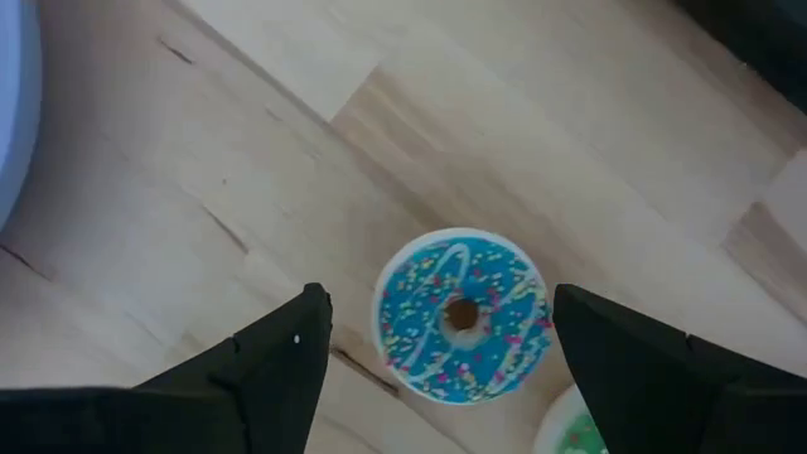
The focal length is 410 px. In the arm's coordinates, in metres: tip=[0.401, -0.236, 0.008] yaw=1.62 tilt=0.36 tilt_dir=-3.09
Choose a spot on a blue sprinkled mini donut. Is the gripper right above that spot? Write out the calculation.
Blue sprinkled mini donut: at (462, 315)
Where the gripper would land: (440, 301)
Offset right in the image ≈ 0.005 m
Offset up in the image ≈ -0.002 m
Image right, in the arm's axes = (cos(yaw), sin(yaw)) = (cos(1.62), sin(1.62)) = (-0.049, 0.999)
Image up, in the arm's axes = (-sin(yaw), cos(yaw)) = (-0.999, -0.049)
Move = offset right × image right + offset up × image up = 0.005 × (-0.049, 0.999) + (-0.002) × (-0.999, -0.049) = (0.002, 0.005) m
Goal = tip + move = (0.401, -0.236) + (0.002, 0.005) = (0.403, -0.231) m
Length of the move = √(0.002² + 0.005²) = 0.005 m
Lined up (within 0.02 m)? 0.005 < 0.02, so yes
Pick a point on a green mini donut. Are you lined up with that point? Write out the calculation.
Green mini donut: at (575, 436)
Where the gripper would land: (440, 301)
Offset right in the image ≈ 0.039 m
Offset up in the image ≈ -0.039 m
Image right, in the arm's axes = (cos(yaw), sin(yaw)) = (cos(1.62), sin(1.62)) = (-0.049, 0.999)
Image up, in the arm's axes = (-sin(yaw), cos(yaw)) = (-0.999, -0.049)
Move = offset right × image right + offset up × image up = 0.039 × (-0.049, 0.999) + (-0.039) × (-0.999, -0.049) = (0.037, 0.041) m
Goal = tip + move = (0.401, -0.236) + (0.037, 0.041) = (0.438, -0.195) m
Length of the move = √(0.037² + 0.041²) = 0.055 m
Lined up (within 0.02 m)? 0.055 ≥ 0.02, so no
